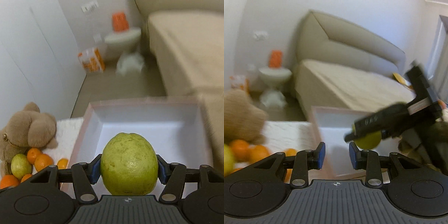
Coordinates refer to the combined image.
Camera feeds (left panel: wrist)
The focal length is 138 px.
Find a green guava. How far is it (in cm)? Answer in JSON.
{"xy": [128, 164], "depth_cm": 9.8}
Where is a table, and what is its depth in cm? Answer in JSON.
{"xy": [67, 133], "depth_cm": 31.8}
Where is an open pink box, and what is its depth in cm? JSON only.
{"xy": [145, 113], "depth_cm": 24.9}
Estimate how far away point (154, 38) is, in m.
0.771
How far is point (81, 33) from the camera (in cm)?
118.7
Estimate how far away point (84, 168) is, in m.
0.098
